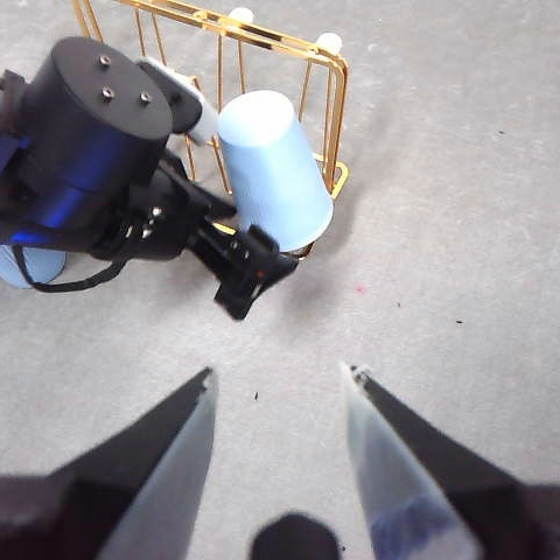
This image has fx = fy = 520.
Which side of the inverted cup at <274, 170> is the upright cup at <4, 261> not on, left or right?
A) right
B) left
A) right
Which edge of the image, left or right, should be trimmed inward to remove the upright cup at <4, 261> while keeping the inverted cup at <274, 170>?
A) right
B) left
B) left
